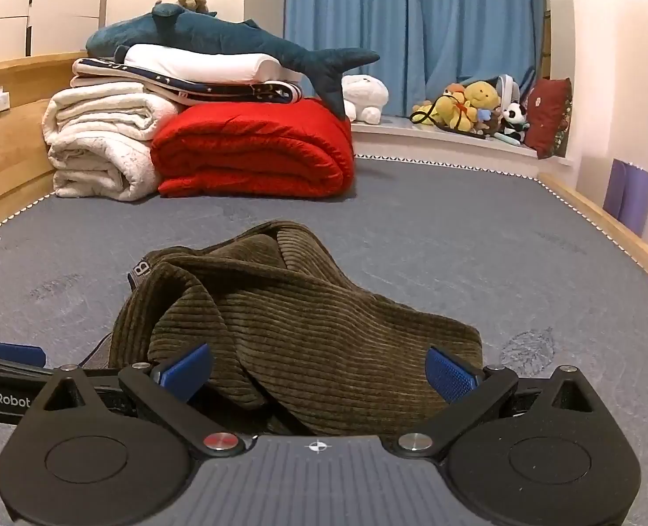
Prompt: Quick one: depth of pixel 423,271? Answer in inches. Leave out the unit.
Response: 22.2

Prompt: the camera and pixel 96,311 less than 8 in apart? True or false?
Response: False.

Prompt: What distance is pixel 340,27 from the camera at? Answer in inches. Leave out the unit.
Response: 63.5

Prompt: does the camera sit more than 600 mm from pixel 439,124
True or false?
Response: True.

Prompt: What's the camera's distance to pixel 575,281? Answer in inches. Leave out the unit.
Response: 20.8

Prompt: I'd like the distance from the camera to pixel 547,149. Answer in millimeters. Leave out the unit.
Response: 1131

